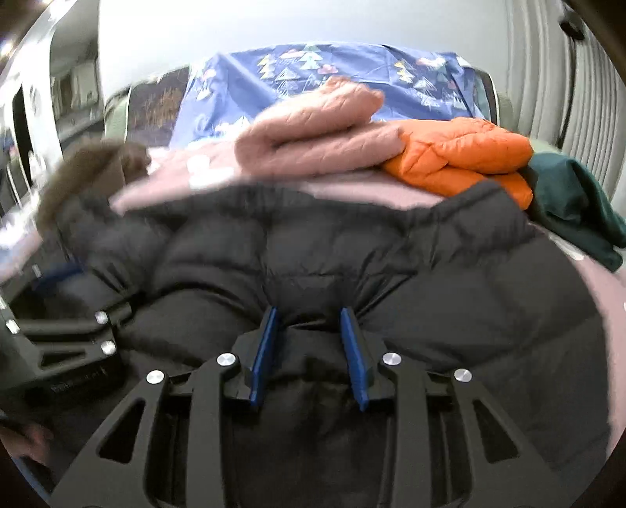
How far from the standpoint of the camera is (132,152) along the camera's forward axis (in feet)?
1.206

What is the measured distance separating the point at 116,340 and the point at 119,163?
0.405m

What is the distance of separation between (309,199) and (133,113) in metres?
1.475

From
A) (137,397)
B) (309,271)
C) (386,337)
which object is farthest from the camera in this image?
(309,271)

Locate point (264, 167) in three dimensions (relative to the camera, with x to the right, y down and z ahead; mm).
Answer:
(-56, -112, 288)

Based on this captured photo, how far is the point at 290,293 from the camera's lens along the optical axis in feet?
0.395

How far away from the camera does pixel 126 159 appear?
33.7cm

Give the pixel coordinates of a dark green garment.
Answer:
[575,203]

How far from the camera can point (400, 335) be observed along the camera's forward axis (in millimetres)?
102

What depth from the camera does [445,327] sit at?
0.098 m

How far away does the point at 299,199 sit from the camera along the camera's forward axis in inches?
6.40

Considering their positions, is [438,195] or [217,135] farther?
[217,135]

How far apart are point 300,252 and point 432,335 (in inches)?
3.23

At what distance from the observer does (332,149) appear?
0.271 meters

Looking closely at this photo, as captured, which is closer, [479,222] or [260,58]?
[479,222]

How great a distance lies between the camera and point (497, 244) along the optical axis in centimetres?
11.6

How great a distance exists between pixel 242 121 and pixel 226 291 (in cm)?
99.3

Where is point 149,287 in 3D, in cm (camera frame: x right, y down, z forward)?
(-9.9, 1.9, 12.6)
